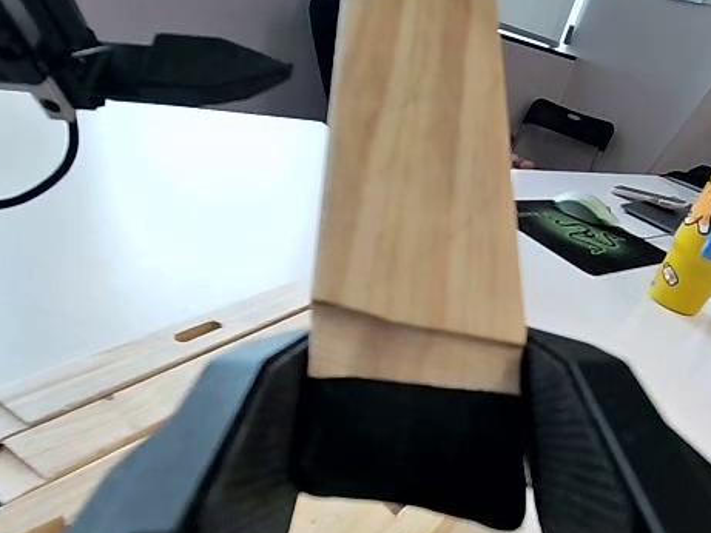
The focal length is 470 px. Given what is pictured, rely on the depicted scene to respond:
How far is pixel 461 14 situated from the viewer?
4.27 inches

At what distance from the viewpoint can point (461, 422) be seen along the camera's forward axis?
80 mm

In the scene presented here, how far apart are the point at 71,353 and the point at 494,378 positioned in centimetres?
29.4

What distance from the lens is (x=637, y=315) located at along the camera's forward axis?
0.532m

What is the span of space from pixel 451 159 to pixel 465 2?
0.039 metres

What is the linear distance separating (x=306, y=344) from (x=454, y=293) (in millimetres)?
29

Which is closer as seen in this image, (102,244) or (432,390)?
(432,390)

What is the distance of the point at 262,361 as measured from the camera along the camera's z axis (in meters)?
0.077

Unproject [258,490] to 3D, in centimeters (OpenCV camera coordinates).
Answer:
(-1.4, 3.3, 6.7)

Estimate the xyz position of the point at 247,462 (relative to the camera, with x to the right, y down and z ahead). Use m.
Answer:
(-0.015, 0.027, 0.064)

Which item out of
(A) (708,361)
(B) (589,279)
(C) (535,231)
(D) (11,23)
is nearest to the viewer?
(D) (11,23)

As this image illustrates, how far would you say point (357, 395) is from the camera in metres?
0.082

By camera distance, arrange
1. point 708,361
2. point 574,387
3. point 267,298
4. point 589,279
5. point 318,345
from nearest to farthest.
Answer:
point 574,387 < point 318,345 < point 267,298 < point 708,361 < point 589,279

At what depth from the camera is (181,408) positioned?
0.067 metres

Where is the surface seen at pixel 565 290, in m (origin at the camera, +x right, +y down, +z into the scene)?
(0.255, 0.028, 0.548)

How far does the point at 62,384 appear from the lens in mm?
249

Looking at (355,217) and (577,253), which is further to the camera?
(577,253)

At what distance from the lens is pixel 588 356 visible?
72 mm

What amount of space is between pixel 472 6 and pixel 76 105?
5.78 inches

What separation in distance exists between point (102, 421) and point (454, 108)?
22.1 cm

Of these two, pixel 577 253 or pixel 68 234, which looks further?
pixel 577 253

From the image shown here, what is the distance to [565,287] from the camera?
55.8 centimetres

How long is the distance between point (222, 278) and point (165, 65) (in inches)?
9.81
